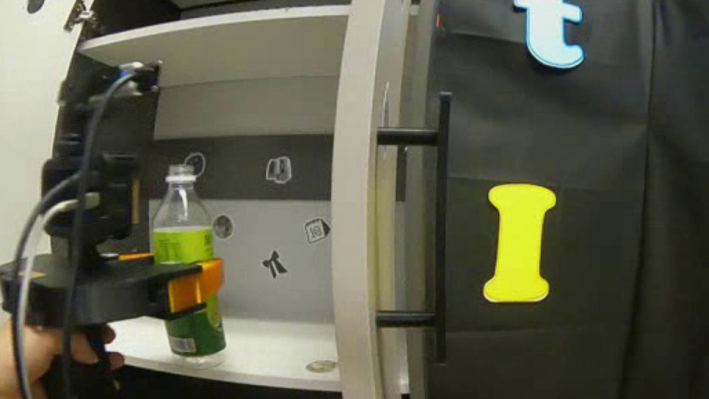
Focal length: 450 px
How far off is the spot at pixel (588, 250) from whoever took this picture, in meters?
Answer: 0.944 meters.
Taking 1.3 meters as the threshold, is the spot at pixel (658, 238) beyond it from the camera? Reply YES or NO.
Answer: NO.
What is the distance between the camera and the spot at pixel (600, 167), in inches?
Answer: 37.2 inches.
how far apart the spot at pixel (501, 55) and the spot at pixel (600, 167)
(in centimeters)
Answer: 40.2 centimeters.
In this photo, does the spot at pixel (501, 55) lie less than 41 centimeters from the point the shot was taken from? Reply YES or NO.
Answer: NO.
